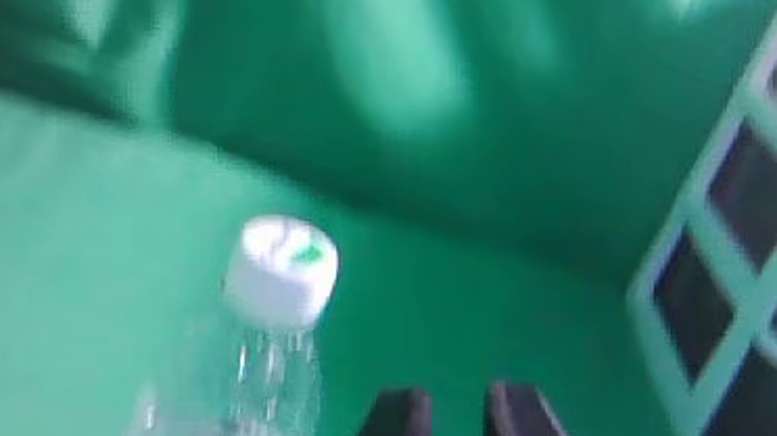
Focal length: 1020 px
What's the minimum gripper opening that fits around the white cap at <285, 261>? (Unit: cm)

3.1

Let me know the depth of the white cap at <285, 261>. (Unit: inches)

12.1

